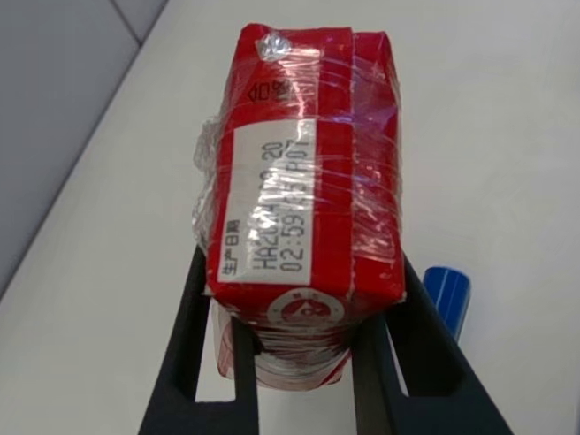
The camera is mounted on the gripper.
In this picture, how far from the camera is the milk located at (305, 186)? 86 millimeters
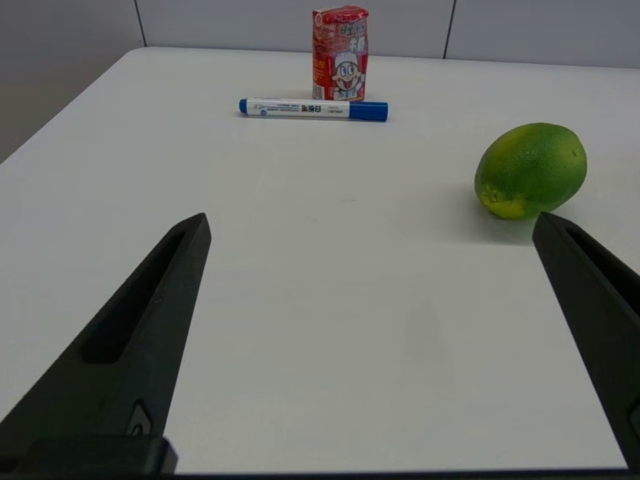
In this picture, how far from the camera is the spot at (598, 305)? 89 millimeters
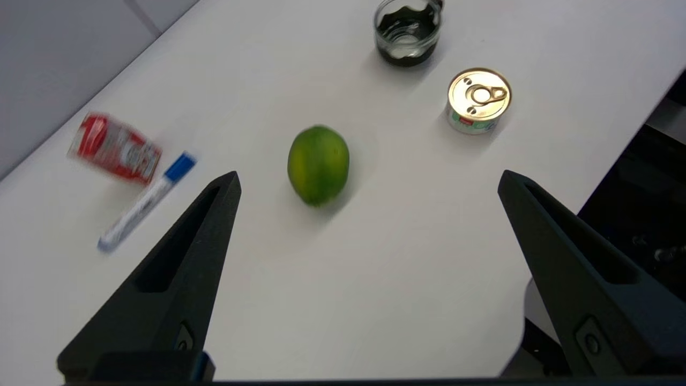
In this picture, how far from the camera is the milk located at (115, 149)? 371 millimeters
